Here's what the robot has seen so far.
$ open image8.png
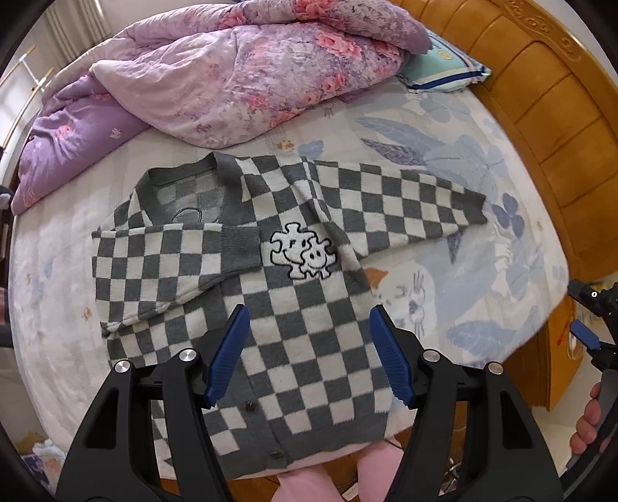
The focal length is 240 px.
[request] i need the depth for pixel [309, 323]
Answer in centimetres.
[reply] Estimated at 40.6 cm.
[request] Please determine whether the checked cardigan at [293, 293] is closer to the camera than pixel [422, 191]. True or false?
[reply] true
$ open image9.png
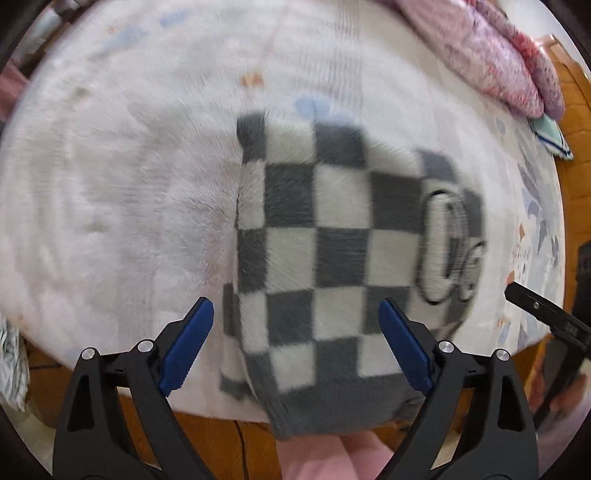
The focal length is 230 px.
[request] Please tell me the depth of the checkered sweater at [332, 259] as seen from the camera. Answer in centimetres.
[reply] 15.5 cm.
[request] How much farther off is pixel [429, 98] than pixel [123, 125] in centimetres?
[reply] Something like 9.9 cm.
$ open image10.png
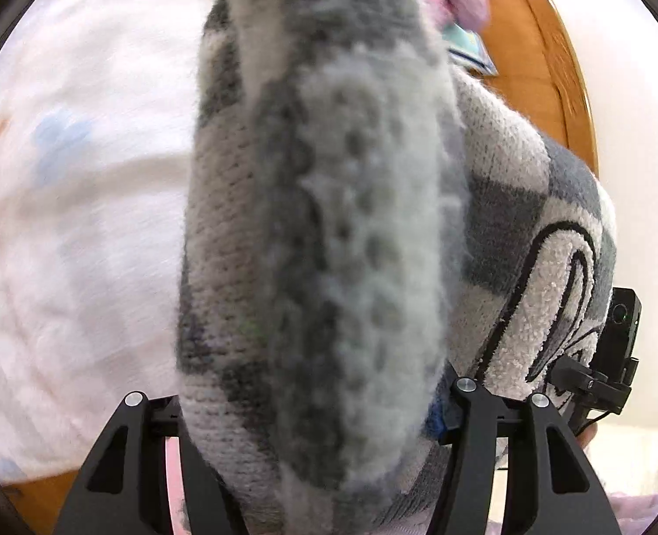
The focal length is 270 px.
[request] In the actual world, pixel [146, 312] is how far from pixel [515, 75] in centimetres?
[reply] Roughly 142.9 cm.
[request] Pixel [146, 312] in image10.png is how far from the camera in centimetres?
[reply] The camera is 27.9 cm from pixel [146, 312] in image10.png.
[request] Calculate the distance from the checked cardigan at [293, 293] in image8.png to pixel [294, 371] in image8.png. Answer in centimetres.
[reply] It's about 14.2 cm.
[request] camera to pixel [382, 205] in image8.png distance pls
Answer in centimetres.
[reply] Around 47.8 cm.
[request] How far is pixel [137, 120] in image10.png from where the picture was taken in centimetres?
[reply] Its depth is about 23.3 cm.
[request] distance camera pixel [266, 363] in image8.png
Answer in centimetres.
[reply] Approximately 38.3 cm.
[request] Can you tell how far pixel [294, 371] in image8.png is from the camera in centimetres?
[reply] It's about 38.4 cm away.
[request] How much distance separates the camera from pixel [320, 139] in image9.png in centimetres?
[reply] Somewhere near 15.0 cm.
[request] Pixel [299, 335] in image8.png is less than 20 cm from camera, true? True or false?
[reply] false
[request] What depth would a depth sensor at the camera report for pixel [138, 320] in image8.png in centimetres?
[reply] The camera is 36.6 cm from pixel [138, 320] in image8.png.
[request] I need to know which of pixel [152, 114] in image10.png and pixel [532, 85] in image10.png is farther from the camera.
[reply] Pixel [532, 85] in image10.png is further away.
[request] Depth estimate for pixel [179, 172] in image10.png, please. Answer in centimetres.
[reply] 28.8 cm from the camera.
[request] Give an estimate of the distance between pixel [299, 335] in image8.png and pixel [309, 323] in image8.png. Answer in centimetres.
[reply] It comes to 2.7 cm.
